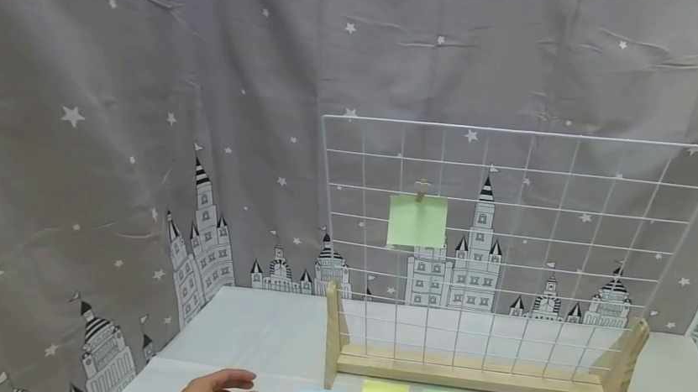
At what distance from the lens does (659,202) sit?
663mm

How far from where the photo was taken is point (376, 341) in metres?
0.67

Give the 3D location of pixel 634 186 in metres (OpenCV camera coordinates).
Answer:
(0.512, -0.023, 0.673)

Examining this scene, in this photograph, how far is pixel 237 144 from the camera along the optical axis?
2.731 feet

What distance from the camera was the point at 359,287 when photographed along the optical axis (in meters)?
0.86

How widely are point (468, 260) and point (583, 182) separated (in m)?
0.27

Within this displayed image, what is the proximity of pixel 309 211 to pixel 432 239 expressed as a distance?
352mm

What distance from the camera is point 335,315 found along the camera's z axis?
0.63 metres

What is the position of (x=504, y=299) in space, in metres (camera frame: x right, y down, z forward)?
(0.321, 0.237, 0.788)

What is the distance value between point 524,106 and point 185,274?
0.70m

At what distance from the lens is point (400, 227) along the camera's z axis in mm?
525

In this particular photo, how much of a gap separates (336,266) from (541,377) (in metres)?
0.45

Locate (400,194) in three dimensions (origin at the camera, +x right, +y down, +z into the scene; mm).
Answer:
(68, -2, 524)

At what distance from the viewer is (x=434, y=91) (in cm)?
70.2

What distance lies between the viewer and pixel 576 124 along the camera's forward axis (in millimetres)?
639

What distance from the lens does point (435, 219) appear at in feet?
1.68

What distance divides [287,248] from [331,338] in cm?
29.2

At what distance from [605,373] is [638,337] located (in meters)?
0.12
